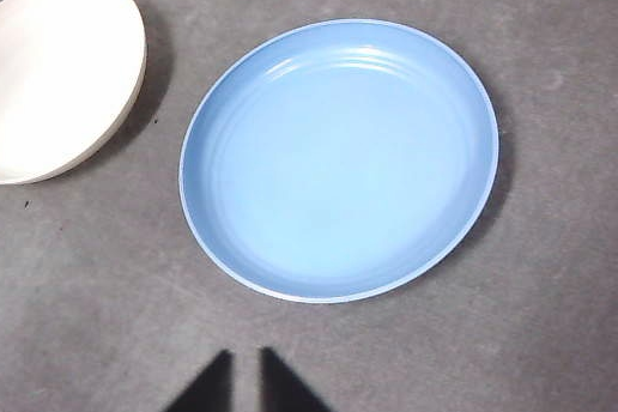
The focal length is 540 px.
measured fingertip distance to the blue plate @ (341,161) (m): 0.256
